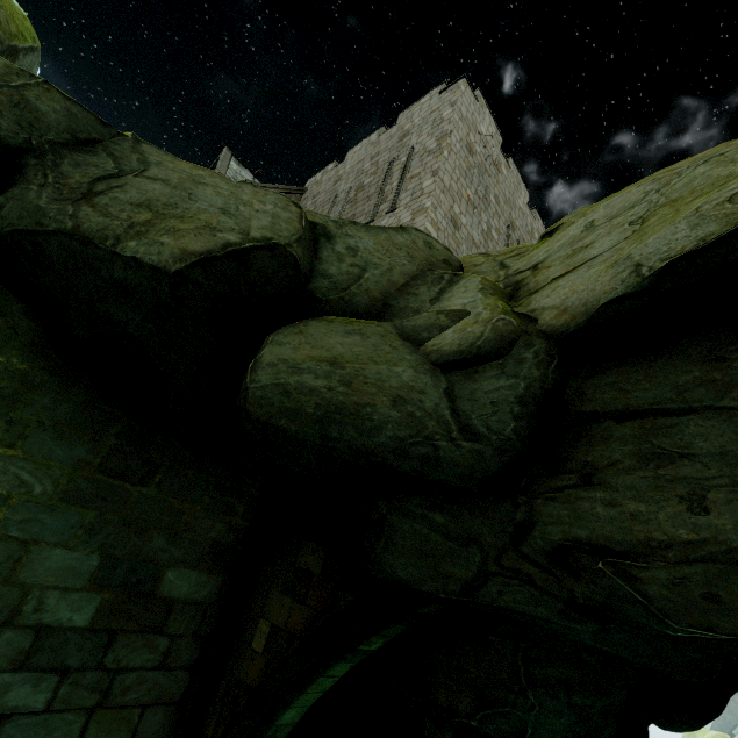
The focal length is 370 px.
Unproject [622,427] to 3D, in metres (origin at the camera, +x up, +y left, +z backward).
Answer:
(-0.57, -2.51, -3.69)

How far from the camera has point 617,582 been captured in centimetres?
330

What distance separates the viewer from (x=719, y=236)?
110 inches

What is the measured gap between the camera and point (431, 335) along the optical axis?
14.9 ft

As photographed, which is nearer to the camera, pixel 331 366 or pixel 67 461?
pixel 331 366

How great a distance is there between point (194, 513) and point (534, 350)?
5.60 meters

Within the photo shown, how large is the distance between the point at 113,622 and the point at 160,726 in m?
1.76

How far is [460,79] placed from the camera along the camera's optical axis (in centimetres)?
1406

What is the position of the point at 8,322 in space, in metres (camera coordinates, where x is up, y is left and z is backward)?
(0.58, 4.50, -4.64)

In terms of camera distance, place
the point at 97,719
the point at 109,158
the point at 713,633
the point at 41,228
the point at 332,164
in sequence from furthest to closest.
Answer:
the point at 332,164, the point at 97,719, the point at 109,158, the point at 41,228, the point at 713,633

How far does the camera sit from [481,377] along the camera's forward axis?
415 centimetres

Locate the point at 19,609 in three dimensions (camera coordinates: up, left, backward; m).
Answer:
(-2.85, 4.15, -4.42)

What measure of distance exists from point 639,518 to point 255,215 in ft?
16.9

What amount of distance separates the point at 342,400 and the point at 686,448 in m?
3.21

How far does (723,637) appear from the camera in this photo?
2.94m

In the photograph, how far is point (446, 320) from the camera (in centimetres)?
455

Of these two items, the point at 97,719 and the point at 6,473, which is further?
the point at 97,719

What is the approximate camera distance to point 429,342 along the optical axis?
4.52 m

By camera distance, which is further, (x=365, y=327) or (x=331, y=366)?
(x=365, y=327)

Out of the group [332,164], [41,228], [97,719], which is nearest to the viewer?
[41,228]

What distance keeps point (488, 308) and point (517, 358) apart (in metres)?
0.70

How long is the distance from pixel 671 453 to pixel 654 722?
3.95 meters

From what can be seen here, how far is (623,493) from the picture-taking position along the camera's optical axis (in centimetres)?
350
